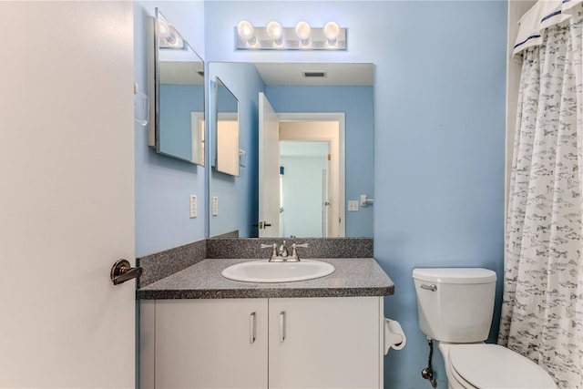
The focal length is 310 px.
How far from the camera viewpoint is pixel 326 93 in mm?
1748

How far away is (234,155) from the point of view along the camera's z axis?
176cm

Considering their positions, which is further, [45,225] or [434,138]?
[434,138]

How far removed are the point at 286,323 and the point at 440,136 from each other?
129 centimetres

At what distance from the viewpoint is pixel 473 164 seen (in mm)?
1700

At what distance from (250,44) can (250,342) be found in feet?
4.96

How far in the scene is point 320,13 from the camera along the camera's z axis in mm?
1715

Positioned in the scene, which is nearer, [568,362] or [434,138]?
[568,362]

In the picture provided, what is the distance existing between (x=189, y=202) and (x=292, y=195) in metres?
0.56

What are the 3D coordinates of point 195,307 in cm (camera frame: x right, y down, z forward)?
(-36, 42, 114)

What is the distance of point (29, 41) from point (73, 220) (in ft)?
1.13

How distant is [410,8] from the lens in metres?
1.70

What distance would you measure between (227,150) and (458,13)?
149 centimetres

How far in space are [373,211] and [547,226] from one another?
799 mm

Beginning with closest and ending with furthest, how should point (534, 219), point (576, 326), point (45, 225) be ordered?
1. point (45, 225)
2. point (576, 326)
3. point (534, 219)

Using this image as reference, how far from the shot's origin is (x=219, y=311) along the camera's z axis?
44.7 inches

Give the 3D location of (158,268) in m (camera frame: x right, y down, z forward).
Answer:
(-0.53, 0.29, 1.23)

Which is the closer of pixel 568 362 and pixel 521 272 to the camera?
pixel 568 362

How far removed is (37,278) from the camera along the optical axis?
1.85ft

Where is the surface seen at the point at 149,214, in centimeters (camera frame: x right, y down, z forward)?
(-55, 8, 118)

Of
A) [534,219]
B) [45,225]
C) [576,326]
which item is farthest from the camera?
[534,219]

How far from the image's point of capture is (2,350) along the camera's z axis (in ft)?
1.67

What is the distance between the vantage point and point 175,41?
1.35 metres
